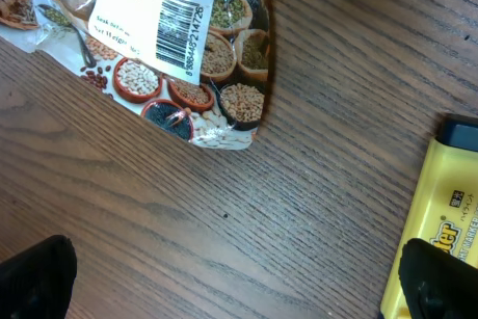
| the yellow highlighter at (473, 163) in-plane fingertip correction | Right 7.3 centimeters / up 1.8 centimeters |
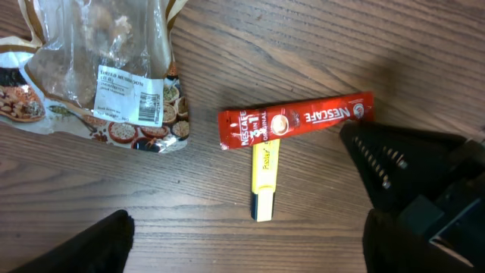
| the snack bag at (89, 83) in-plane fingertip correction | Left 10.6 centimeters / up 3.1 centimeters |
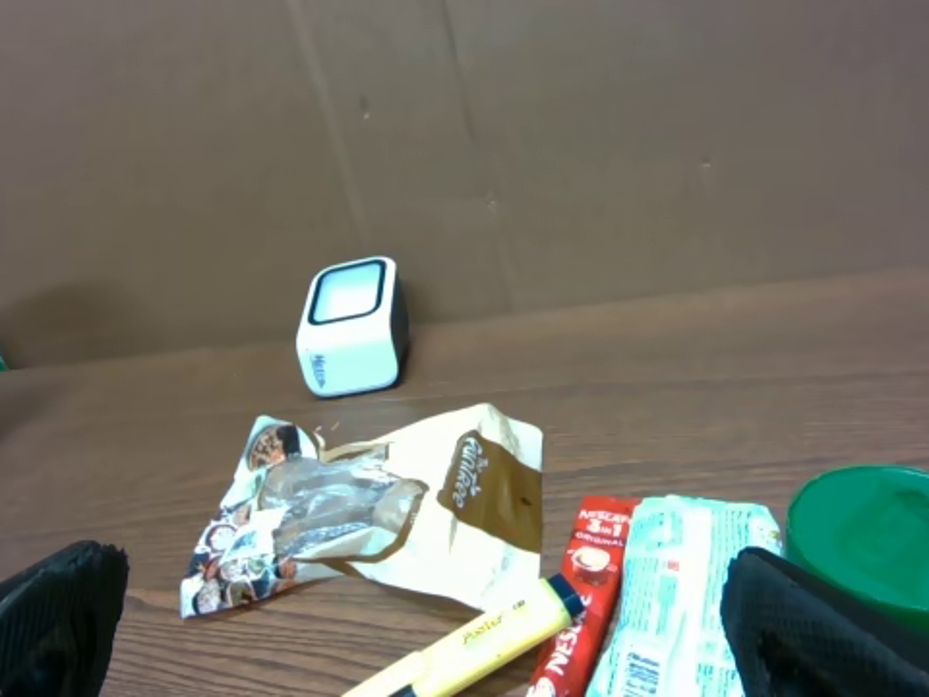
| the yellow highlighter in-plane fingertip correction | Right 3.4 centimeters / down 15.9 centimeters |
